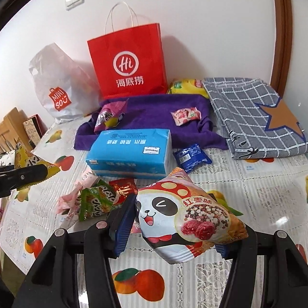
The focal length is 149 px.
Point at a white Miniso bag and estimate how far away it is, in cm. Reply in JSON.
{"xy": [57, 90], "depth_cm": 36.6}
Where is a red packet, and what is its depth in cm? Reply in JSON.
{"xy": [123, 187], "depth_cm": 23.1}
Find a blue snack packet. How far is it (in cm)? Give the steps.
Pixel: (191, 157)
Endpoints: (177, 164), (204, 152)
Size in pixels = sqrt((204 - 177)^2 + (164 - 152)^2) = 30 px
Actual size ≈ 5.7 cm
Distance from the camera = focal length * actual size / size in pixels = 149 * 5.7 / 30 = 28.3 cm
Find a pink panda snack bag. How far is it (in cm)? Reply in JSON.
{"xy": [187, 219], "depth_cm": 7.1}
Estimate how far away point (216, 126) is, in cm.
37.3
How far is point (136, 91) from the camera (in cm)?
44.7
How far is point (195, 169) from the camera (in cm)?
28.4
